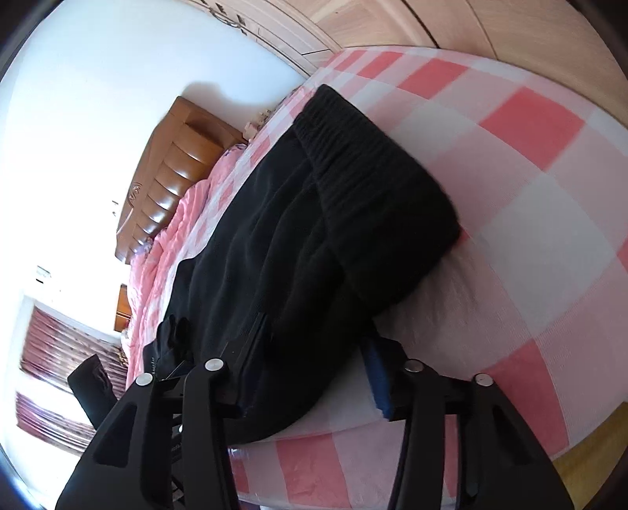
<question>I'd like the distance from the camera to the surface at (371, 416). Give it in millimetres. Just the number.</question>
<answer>106</answer>
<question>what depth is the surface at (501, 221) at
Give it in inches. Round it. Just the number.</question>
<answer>4</answer>
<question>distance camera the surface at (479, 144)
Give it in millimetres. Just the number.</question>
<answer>118</answer>
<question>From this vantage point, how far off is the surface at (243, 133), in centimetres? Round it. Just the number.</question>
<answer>154</answer>
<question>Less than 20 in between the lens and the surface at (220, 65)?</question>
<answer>no</answer>
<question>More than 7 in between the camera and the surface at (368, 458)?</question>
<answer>no</answer>
